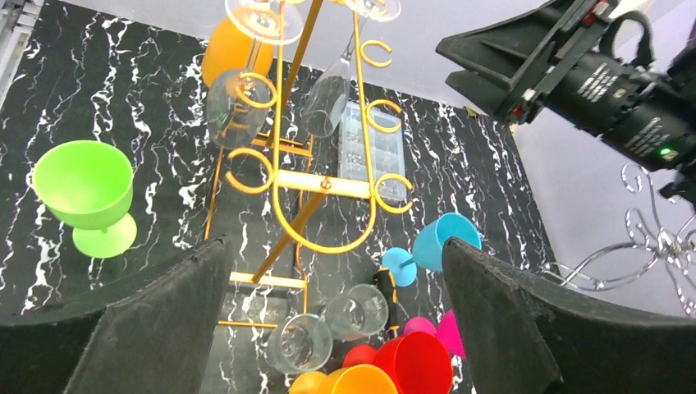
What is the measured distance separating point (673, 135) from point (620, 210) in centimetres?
63.4

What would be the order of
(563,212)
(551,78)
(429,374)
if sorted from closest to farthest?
(551,78) < (429,374) < (563,212)

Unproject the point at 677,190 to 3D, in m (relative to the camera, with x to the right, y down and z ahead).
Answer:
(0.256, -0.007, 0.268)

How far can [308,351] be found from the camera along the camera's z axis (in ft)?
1.504

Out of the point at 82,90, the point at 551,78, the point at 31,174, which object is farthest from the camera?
the point at 82,90

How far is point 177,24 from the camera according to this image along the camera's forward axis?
26.56 inches

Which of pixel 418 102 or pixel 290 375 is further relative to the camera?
pixel 418 102

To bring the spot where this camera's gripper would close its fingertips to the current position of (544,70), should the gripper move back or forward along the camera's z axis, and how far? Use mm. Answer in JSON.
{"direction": "forward", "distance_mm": 144}

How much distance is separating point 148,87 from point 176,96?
47mm

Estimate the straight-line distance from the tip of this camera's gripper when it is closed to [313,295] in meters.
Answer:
0.450

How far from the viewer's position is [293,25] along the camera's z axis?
0.324 metres

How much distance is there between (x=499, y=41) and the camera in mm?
293

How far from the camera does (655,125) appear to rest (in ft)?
0.878

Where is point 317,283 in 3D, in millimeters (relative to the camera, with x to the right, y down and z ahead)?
(-40, 137, 586)

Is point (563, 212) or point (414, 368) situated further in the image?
point (563, 212)

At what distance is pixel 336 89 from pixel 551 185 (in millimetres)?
722

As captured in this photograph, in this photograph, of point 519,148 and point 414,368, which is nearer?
point 414,368

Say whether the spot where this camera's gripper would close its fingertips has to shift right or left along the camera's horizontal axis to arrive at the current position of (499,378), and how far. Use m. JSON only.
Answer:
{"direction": "right", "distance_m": 0.046}

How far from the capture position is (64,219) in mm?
354

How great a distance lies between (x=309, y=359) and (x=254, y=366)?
0.335ft

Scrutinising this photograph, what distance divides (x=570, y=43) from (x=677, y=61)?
0.228 ft

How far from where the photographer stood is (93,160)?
381mm

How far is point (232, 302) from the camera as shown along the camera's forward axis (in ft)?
1.704

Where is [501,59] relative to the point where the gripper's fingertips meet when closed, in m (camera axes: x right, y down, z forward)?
(0.135, -0.135, 0.144)

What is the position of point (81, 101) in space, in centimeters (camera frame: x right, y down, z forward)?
(-40.9, -15.6, 55.1)

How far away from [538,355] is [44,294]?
548 mm

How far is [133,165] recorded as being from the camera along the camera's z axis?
543 mm
